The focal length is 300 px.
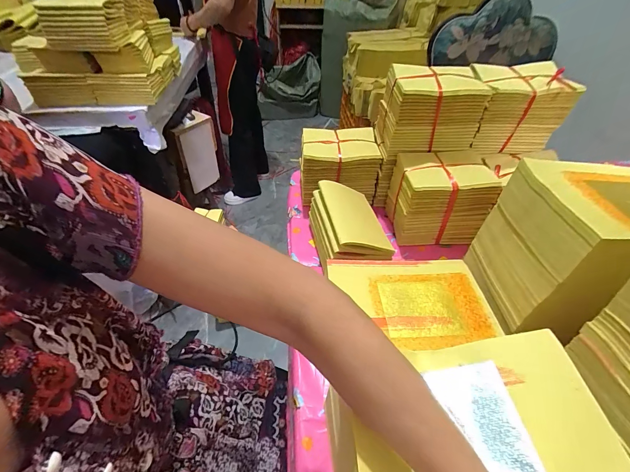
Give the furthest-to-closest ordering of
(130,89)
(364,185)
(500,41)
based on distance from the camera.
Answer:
(500,41)
(130,89)
(364,185)

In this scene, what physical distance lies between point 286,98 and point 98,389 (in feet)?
8.83

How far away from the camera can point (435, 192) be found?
0.51 meters

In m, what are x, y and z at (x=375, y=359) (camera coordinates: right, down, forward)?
(0.041, 0.084, 0.204)

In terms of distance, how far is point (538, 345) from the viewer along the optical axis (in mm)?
286

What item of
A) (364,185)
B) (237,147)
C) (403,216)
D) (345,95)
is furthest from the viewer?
(345,95)

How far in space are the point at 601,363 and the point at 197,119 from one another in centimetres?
138.5

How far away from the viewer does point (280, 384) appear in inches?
23.20

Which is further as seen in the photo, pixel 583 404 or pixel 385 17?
pixel 385 17

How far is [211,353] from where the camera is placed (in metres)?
0.55

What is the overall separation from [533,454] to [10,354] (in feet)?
1.19

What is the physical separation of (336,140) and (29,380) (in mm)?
588

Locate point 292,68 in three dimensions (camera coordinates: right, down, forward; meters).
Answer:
(-0.171, -1.300, 2.321)

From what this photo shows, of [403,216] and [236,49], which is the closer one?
[403,216]

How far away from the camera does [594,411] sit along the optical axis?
251mm

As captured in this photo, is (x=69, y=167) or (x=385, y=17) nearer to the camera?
(x=69, y=167)

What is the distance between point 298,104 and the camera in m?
2.62

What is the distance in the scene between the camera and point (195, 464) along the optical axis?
1.248 ft

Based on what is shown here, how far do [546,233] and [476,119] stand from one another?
0.896 ft

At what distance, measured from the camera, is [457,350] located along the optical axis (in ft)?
1.03

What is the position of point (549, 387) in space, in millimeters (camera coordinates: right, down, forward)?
(209, 135, 267)

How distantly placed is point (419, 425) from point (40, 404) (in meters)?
0.23

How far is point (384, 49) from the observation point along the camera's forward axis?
1.61 meters
